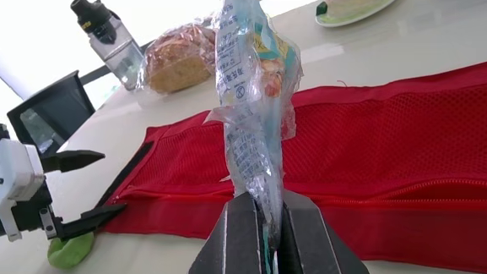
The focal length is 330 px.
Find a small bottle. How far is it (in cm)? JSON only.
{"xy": [112, 43], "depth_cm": 66.8}
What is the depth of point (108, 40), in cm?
66.4
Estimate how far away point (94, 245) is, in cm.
38.5
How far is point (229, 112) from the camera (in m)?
0.101
